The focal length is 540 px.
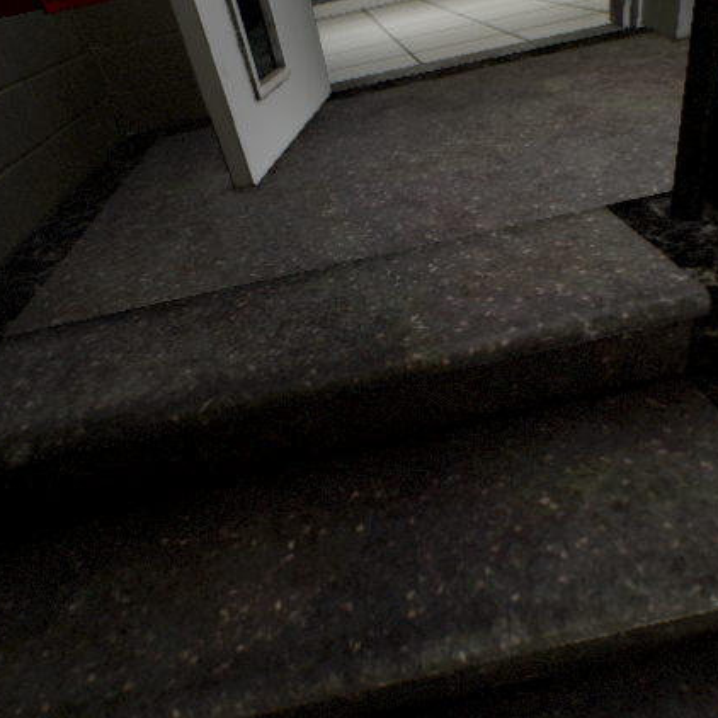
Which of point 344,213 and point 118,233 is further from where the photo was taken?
point 118,233

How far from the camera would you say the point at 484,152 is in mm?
1331

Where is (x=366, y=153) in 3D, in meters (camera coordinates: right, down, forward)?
(0.02, -0.59, 1.49)

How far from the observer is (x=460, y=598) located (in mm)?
690

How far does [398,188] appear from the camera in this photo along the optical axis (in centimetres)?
126

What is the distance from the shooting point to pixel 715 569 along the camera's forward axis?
65 cm

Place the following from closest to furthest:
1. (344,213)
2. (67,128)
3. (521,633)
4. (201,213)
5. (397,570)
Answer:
(521,633) < (397,570) < (344,213) < (201,213) < (67,128)

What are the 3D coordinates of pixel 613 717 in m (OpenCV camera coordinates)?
(0.32, 0.44, 0.72)

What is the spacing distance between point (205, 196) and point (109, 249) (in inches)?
11.8

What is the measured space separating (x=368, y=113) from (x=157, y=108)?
0.95 m

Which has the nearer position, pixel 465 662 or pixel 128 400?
pixel 465 662

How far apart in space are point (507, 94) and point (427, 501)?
1452 millimetres

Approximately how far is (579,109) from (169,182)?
4.02 feet

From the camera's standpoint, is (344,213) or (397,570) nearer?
(397,570)

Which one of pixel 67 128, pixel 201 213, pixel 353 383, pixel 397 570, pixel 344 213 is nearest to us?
pixel 397 570

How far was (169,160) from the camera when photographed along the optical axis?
183cm

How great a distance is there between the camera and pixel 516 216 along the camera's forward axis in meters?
1.03

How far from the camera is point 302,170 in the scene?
149 cm

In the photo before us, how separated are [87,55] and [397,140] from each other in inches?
52.4

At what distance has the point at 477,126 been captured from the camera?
1.50 meters

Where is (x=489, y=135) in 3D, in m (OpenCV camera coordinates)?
(0.36, -0.62, 1.42)

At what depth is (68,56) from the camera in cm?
186

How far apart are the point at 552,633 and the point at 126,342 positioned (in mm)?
774
